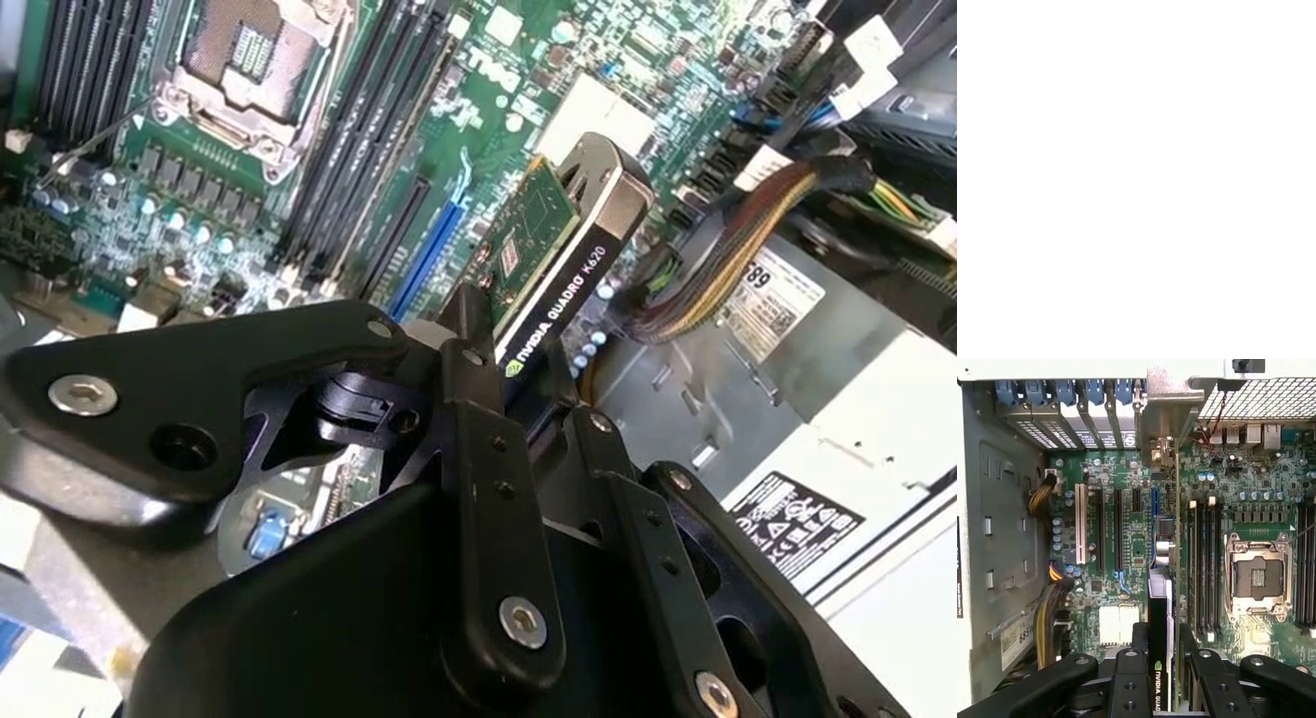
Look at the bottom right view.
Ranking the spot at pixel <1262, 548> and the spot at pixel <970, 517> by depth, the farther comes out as the spot at pixel <1262, 548>.
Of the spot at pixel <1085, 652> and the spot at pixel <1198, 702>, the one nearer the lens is the spot at pixel <1198, 702>.
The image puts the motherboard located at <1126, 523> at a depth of 328 millimeters.
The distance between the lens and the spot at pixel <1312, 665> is 335 millimeters.
